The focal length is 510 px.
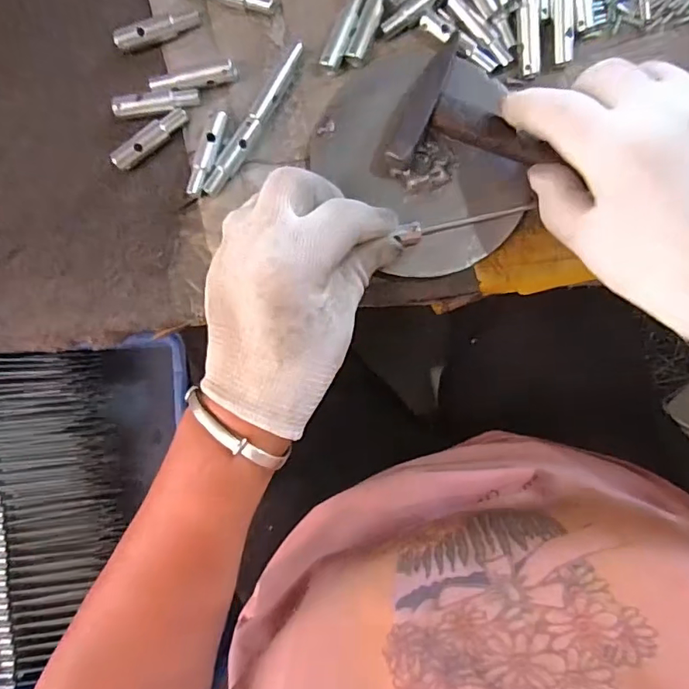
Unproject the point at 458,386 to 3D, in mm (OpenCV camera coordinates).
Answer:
(115, 43, 497)

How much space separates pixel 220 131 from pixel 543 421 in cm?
34.3

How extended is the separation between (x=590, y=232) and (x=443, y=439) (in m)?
0.30

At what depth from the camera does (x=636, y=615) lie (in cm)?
20.2

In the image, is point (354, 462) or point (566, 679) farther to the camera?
point (354, 462)

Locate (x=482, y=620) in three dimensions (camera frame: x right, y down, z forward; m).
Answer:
(0.063, 0.126, 0.221)

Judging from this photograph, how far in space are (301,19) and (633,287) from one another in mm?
247

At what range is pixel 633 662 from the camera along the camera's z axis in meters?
0.19

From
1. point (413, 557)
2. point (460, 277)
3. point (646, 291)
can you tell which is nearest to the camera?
point (646, 291)

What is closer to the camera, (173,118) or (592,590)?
(592,590)

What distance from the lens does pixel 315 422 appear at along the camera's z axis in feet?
1.51

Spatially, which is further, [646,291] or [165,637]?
[165,637]

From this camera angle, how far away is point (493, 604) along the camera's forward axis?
22.6cm

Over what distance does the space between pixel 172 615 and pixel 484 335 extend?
336mm

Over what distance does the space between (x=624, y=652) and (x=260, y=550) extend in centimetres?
30.6

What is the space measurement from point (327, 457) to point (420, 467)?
0.359ft

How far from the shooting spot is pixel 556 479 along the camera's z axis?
312 mm

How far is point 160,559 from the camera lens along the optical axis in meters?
0.27

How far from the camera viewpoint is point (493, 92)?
290mm

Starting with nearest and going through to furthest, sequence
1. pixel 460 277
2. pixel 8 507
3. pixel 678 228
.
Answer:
pixel 678 228 → pixel 460 277 → pixel 8 507

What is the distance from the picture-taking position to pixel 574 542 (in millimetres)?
243

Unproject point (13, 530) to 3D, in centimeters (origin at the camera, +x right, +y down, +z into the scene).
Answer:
(-35.6, 20.3, 56.3)

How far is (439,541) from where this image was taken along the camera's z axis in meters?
0.27
